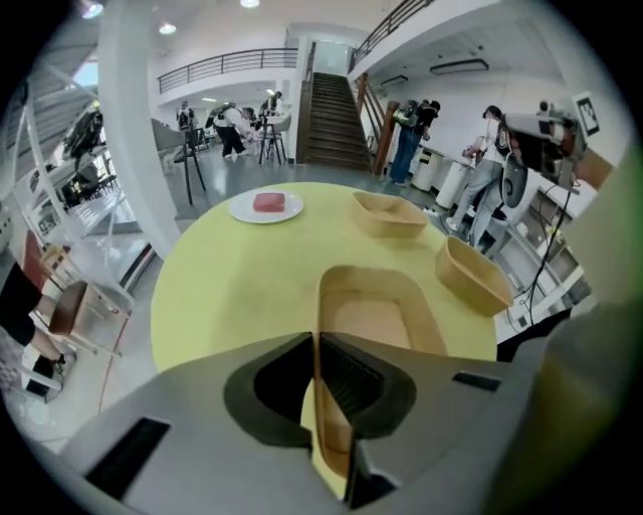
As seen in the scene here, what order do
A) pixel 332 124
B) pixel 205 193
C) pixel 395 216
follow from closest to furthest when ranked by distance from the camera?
pixel 395 216, pixel 205 193, pixel 332 124

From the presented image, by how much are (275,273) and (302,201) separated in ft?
0.61

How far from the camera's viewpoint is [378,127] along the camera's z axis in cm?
225.6

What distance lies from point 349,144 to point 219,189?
2.44 m

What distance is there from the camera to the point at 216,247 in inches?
7.98

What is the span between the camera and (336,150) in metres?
2.37

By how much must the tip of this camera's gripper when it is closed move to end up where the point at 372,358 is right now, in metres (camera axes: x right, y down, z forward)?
(0.019, -0.003, -0.045)

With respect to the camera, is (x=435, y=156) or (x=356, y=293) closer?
(x=356, y=293)

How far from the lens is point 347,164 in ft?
7.74

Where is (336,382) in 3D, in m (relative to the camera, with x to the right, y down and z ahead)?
(0.012, 0.080, 0.081)

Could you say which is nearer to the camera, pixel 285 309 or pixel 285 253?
pixel 285 309

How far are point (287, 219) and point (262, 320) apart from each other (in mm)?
185

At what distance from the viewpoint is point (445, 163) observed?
1.88 metres

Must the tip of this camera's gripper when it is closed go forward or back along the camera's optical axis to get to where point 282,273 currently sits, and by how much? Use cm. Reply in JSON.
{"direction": "forward", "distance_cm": 8.1}

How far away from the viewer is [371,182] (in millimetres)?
1985

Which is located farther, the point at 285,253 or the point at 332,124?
the point at 332,124

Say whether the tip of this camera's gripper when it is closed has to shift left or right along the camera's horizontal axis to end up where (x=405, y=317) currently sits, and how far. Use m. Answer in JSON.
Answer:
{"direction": "right", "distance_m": 0.095}

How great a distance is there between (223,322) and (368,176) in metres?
2.63

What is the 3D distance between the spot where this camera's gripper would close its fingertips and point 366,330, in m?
0.07

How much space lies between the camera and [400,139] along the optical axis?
1.75m

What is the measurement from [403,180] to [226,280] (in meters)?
2.77

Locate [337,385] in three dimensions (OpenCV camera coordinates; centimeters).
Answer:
(1.2, 8.2, 8.0)

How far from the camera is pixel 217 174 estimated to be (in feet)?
5.51

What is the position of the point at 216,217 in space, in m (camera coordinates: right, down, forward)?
(-0.192, -0.076, 0.252)

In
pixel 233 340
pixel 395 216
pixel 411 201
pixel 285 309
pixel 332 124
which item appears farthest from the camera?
pixel 332 124

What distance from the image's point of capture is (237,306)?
0.15 meters

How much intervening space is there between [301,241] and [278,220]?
6.2 centimetres
